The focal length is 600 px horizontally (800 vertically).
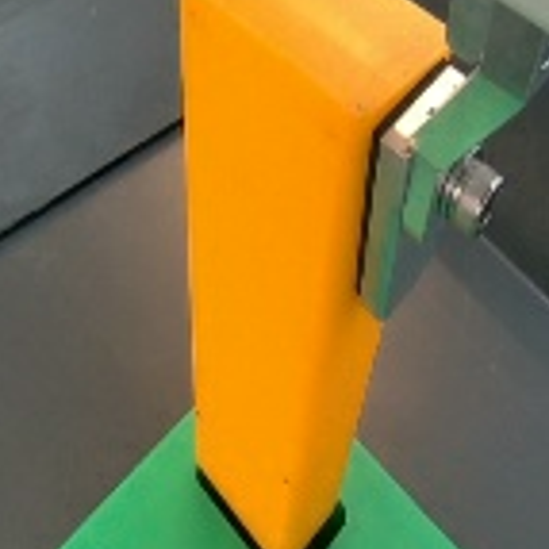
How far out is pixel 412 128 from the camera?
105 millimetres

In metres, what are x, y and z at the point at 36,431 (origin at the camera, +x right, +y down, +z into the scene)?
(-0.118, 0.059, 0.292)

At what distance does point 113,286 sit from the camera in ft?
1.119

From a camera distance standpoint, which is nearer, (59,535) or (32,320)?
(59,535)

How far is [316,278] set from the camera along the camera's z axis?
0.415ft

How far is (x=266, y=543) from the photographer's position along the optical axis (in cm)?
20.7

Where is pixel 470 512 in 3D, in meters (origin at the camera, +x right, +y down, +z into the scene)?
(0.094, 0.085, 0.282)

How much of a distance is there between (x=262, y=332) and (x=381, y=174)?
2.10 inches

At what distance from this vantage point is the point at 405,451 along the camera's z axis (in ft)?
0.975

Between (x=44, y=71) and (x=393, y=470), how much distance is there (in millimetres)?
272

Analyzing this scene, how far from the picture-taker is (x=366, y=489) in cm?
23.3

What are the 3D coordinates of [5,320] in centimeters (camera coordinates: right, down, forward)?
(-14.7, 1.9, 32.5)

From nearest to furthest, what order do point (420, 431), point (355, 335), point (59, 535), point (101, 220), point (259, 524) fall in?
point (355, 335) < point (259, 524) < point (59, 535) < point (420, 431) < point (101, 220)

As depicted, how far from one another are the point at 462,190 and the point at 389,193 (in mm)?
13

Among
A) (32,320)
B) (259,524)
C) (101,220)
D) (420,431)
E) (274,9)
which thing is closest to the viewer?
(274,9)

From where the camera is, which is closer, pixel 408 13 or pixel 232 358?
pixel 408 13

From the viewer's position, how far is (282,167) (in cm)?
12.1

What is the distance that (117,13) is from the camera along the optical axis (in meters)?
0.397

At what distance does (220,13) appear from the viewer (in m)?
0.117

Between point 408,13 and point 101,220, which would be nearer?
point 408,13

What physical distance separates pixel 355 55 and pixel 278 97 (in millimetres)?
15

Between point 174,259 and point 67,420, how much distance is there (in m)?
0.095

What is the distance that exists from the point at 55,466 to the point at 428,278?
22.0 centimetres
